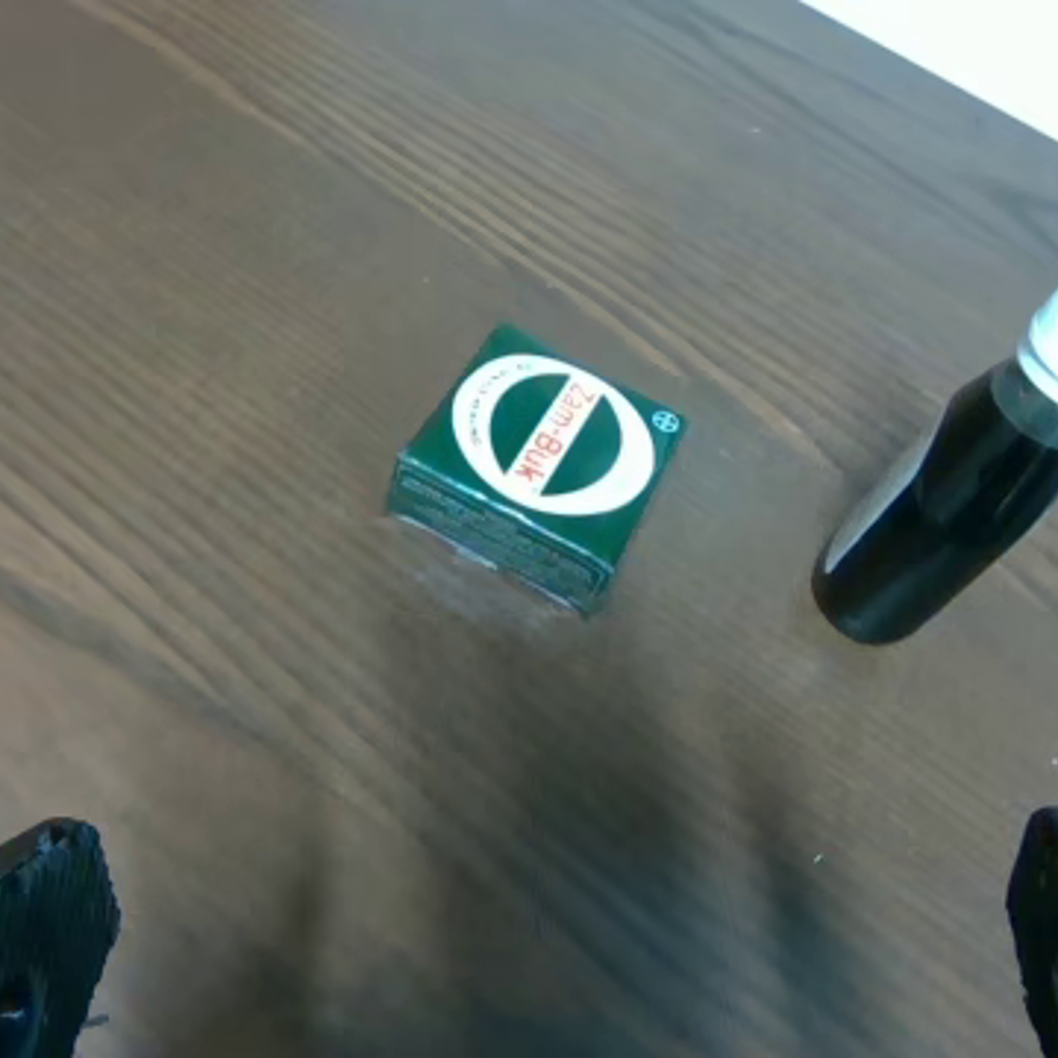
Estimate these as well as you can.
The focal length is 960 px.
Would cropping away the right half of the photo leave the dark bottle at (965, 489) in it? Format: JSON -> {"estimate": "no"}
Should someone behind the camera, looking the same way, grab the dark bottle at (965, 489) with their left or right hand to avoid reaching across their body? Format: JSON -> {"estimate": "right"}
